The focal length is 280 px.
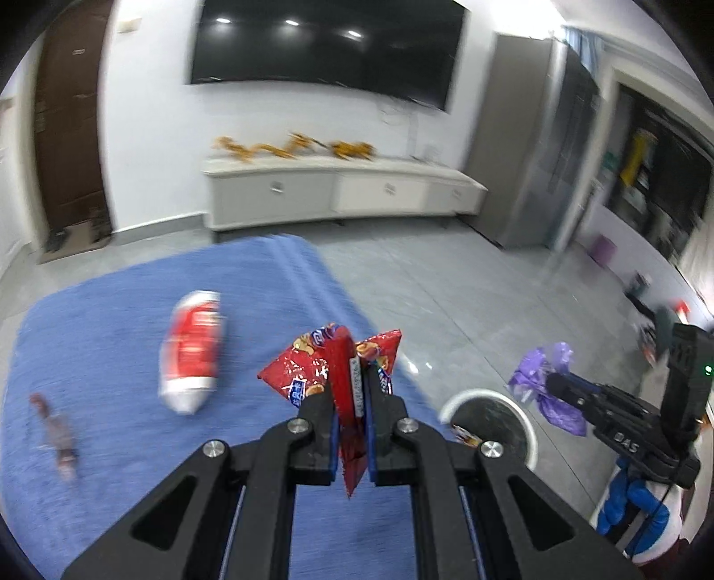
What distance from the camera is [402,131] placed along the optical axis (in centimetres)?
150.6

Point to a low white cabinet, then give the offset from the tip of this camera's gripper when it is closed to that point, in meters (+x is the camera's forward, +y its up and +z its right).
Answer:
[338,191], offset (1.186, 0.590, -0.073)

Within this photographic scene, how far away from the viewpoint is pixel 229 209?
1.106 meters

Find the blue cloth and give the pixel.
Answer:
[111,321]

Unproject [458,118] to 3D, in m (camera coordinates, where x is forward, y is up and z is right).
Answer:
(1.579, 1.344, 0.770)

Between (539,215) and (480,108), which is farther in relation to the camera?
(539,215)

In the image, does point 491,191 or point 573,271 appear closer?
point 491,191

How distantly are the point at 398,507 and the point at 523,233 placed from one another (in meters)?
2.215

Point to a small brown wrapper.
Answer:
(56,428)

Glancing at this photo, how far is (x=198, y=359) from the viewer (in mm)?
227

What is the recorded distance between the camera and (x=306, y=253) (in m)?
0.455

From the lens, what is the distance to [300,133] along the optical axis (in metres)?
1.269

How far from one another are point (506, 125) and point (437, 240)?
1.048 metres

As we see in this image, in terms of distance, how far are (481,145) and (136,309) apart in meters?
2.228

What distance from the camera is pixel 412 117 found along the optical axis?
1.456 meters

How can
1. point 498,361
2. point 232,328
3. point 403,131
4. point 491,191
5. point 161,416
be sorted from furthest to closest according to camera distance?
point 491,191, point 403,131, point 498,361, point 232,328, point 161,416

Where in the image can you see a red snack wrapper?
(308, 365)

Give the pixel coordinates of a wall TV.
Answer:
[325, 45]

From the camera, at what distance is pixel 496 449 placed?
0.215 feet

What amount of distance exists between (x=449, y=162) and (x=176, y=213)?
1912mm

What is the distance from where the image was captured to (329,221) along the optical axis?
162.1cm

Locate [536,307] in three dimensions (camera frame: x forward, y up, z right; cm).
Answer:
(134.1, -4.0, 106.6)
